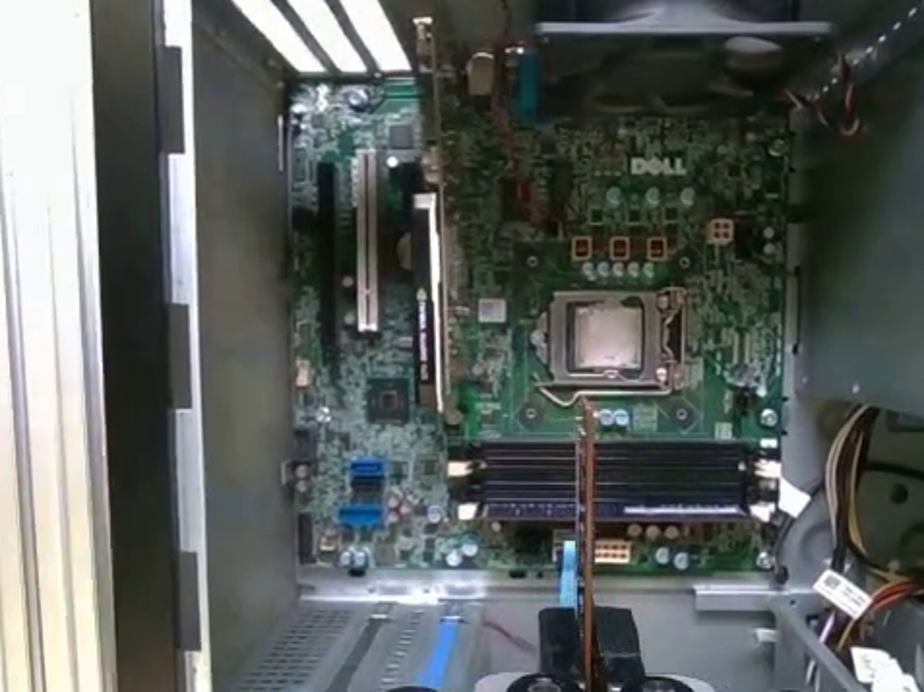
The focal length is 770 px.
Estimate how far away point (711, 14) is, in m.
0.23
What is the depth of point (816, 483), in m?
0.39
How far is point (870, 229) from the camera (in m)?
0.30
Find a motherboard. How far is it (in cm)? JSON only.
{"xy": [502, 272], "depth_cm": 38.0}
